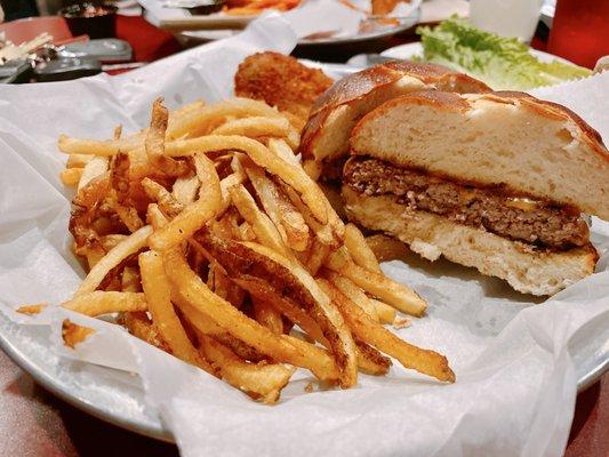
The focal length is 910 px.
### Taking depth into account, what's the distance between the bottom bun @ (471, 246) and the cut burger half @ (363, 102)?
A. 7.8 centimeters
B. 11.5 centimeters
A

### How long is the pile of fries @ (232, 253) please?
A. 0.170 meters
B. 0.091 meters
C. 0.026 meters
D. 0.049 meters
A

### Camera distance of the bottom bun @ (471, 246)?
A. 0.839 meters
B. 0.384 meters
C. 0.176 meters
B

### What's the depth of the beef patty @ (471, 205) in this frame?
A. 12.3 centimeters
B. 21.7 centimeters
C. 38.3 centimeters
C

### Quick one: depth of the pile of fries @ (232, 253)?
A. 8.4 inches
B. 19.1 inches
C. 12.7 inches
C

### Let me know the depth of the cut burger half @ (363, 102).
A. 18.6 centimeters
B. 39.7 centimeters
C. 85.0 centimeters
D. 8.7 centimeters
B

